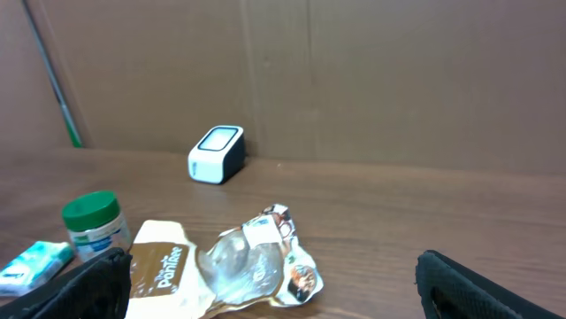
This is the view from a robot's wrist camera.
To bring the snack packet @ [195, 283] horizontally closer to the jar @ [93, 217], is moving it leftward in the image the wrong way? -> No
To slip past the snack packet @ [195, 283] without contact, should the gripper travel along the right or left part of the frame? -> Right
